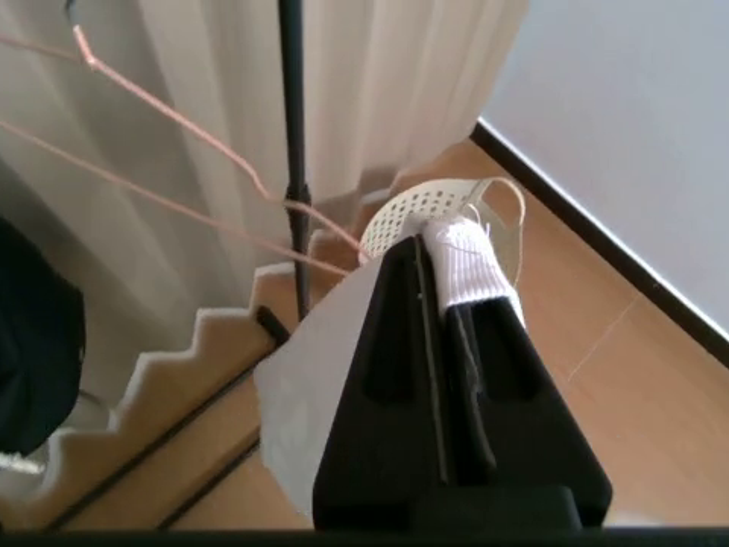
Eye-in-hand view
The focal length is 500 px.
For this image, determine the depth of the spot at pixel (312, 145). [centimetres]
113.9 cm
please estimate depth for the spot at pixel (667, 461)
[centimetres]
135.1 cm
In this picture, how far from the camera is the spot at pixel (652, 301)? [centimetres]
159.8 cm
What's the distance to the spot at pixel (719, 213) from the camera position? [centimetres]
128.9 cm
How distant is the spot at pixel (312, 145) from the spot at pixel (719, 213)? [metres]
1.100 m
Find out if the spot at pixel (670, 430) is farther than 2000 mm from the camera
no
